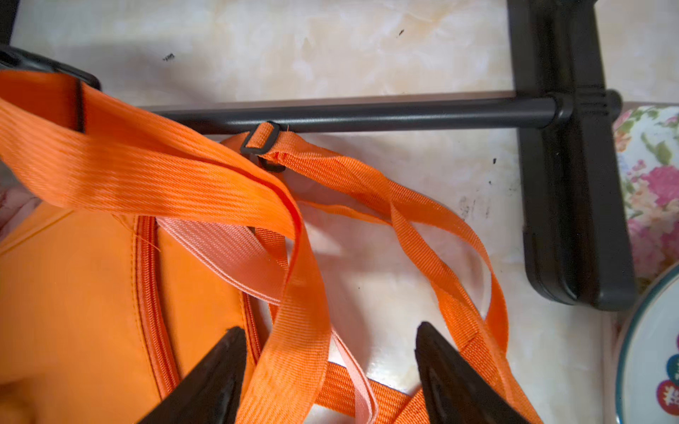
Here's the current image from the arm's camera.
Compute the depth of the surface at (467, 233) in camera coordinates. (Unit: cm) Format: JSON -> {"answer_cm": 16.9}
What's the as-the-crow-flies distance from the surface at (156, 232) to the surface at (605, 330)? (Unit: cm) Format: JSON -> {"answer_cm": 32.5}
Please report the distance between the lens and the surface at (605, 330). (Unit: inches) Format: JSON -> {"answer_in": 6.3}
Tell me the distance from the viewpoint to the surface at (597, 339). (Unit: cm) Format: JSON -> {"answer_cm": 16.2}
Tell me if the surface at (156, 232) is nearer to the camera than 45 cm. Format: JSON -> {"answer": true}
